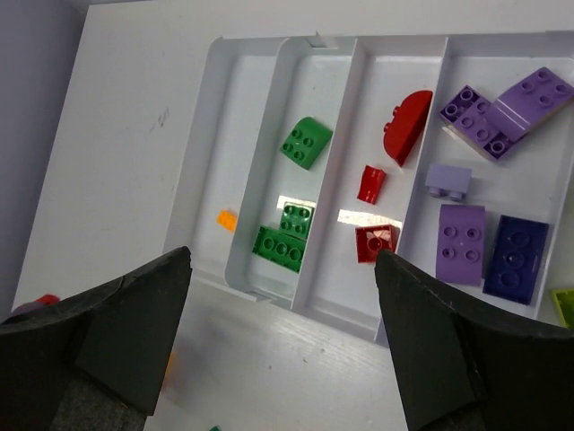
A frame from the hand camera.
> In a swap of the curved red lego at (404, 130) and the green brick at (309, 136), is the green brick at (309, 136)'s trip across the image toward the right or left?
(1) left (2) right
2
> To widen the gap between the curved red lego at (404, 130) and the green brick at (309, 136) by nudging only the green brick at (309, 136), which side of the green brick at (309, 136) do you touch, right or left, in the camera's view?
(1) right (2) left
1
